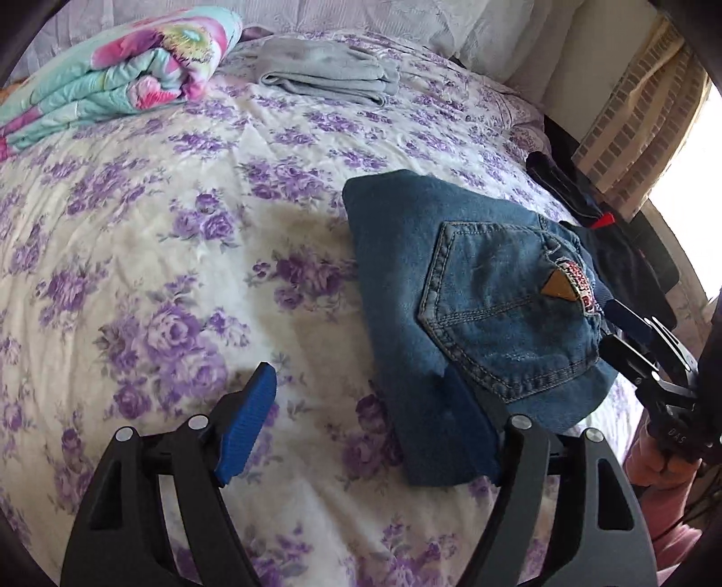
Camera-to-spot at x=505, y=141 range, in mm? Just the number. 598
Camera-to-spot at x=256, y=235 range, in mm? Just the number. 167
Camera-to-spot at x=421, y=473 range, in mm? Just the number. 106
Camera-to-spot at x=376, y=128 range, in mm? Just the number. 329
